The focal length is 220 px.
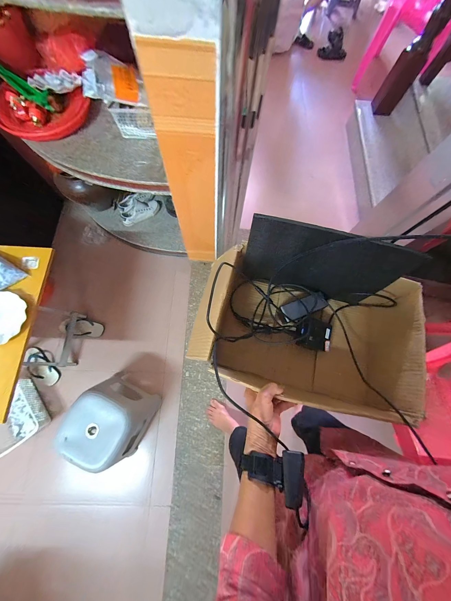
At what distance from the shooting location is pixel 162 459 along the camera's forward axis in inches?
47.49

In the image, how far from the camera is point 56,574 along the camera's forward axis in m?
1.013

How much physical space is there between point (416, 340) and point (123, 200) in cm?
150.4

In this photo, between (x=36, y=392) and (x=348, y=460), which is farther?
(x=36, y=392)

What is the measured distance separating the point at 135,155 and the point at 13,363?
86.7 centimetres

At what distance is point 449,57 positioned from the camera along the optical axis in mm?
1218

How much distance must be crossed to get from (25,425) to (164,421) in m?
0.673

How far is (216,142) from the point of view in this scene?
63.9 cm

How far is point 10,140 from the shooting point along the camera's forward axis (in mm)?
1032

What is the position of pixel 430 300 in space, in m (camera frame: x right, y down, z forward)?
(1.309, -0.001, 1.378)

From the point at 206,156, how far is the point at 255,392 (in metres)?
0.699

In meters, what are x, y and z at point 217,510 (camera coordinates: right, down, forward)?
(-0.039, 1.029, 1.055)

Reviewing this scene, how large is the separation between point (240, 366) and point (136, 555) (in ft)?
4.902

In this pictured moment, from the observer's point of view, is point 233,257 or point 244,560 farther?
point 233,257

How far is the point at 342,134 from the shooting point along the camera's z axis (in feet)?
4.659

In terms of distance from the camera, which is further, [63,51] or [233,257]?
[63,51]

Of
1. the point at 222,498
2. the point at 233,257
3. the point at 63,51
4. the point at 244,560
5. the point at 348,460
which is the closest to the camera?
the point at 244,560

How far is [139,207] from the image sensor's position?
1.327 m

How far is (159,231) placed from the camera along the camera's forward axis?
1.378m

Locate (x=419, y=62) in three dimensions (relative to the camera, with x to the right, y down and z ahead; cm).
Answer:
(112.4, -137.4, 124.5)

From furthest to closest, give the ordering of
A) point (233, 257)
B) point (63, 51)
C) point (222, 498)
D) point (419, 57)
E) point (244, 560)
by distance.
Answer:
point (419, 57)
point (222, 498)
point (63, 51)
point (233, 257)
point (244, 560)

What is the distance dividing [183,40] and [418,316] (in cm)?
75.1

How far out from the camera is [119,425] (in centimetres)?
87.8
